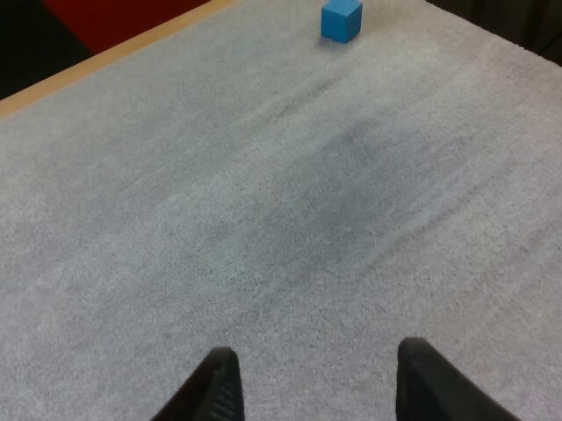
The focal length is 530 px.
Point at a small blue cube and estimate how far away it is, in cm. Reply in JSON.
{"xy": [341, 19], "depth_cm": 68.6}
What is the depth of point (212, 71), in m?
0.68
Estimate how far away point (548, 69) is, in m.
0.66
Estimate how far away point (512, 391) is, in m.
0.42
